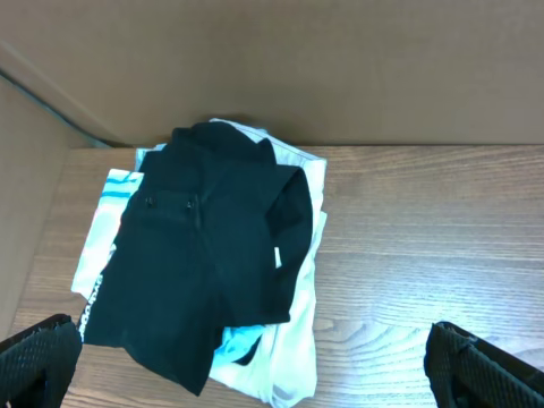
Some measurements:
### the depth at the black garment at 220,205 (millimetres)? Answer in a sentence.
The black garment at 220,205 has a depth from the camera of 343 mm.

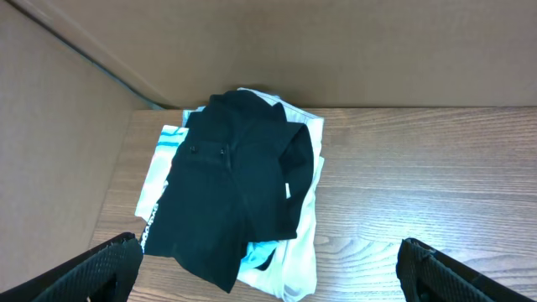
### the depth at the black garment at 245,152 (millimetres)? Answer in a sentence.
The black garment at 245,152 has a depth from the camera of 343 mm.

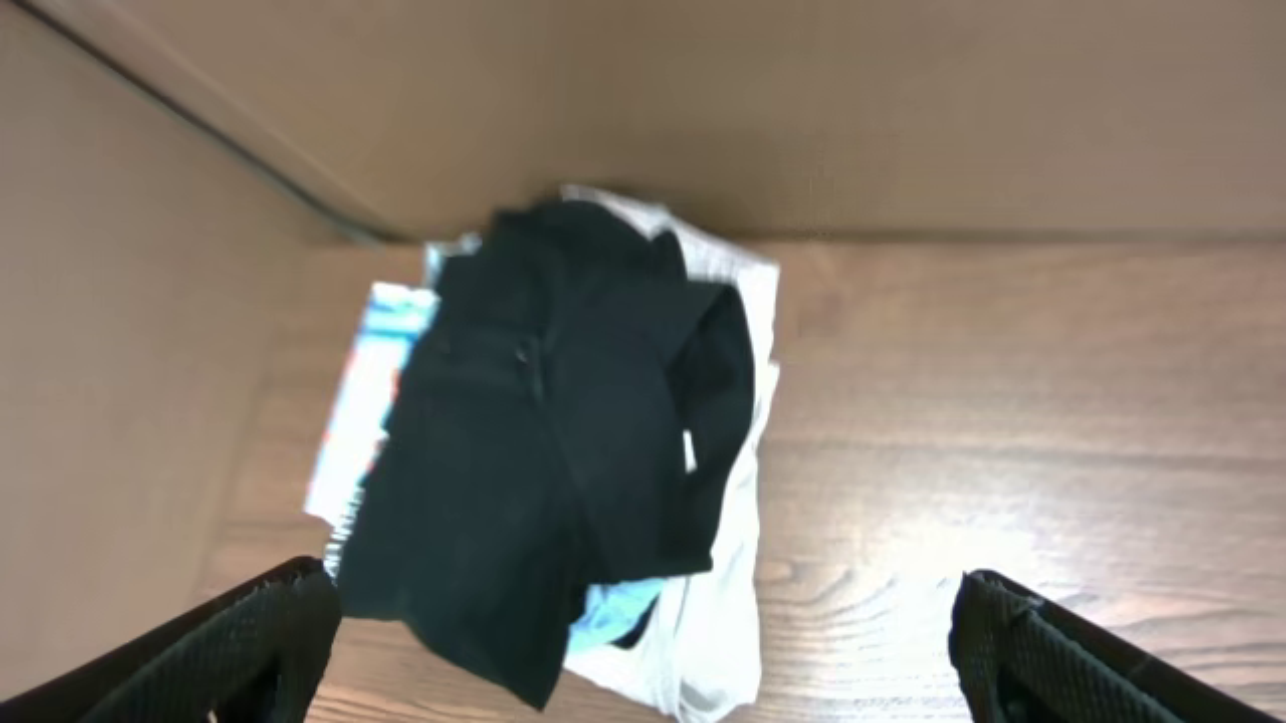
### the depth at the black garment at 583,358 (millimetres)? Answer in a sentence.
The black garment at 583,358 has a depth from the camera of 323 mm.

